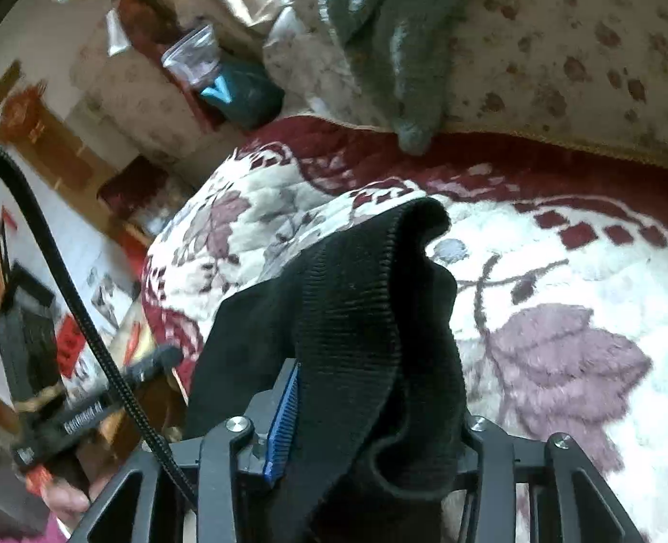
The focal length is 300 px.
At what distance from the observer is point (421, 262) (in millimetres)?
84

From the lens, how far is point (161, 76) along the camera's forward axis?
0.98 m

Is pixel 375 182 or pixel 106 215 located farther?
pixel 106 215

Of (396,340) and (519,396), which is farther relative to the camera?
(519,396)

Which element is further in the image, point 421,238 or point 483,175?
point 483,175

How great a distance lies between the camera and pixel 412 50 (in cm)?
27.7

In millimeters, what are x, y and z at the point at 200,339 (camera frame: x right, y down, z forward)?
(-209, 103, 421)

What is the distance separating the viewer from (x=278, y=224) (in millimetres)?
467

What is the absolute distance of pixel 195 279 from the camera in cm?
45.1

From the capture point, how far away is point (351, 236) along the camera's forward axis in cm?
9.5

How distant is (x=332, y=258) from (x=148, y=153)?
162.1cm

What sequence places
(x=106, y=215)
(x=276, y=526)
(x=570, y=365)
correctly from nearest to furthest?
(x=276, y=526)
(x=570, y=365)
(x=106, y=215)

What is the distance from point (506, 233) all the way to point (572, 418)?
143mm

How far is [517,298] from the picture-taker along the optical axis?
15.4cm

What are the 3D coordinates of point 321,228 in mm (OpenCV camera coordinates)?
(-17, -59, 402)

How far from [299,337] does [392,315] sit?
3.7cm

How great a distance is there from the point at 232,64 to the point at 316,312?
103.2 centimetres

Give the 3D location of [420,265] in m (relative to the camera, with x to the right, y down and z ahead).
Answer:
(0.025, -0.002, 0.083)

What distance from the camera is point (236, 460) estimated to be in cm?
6.4

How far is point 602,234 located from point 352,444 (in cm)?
20.8

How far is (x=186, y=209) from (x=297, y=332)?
0.67m

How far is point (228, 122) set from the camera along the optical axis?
0.94 meters

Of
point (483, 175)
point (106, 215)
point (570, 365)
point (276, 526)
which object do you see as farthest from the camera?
point (106, 215)
